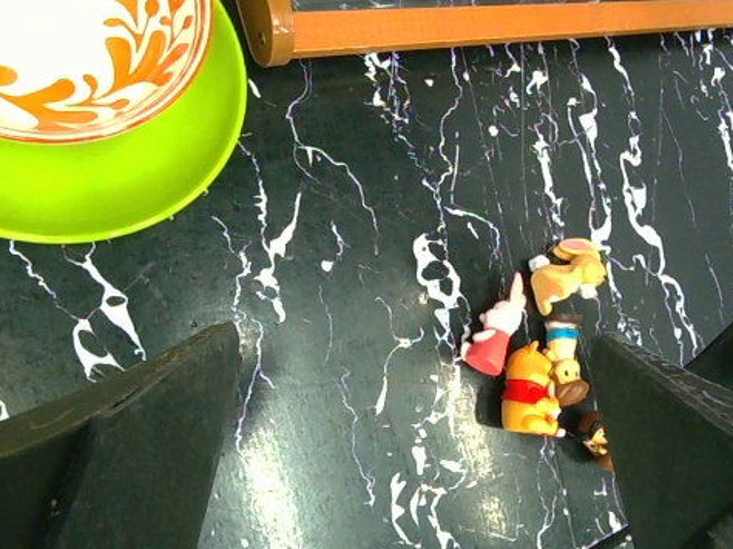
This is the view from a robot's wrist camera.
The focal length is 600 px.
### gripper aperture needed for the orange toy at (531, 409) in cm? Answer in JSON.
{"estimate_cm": 2.7}

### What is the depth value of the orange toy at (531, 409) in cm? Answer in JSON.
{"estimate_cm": 31.9}

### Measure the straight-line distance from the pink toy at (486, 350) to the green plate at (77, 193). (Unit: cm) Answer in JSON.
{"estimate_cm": 20.5}

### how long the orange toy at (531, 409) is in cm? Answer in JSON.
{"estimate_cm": 4.5}

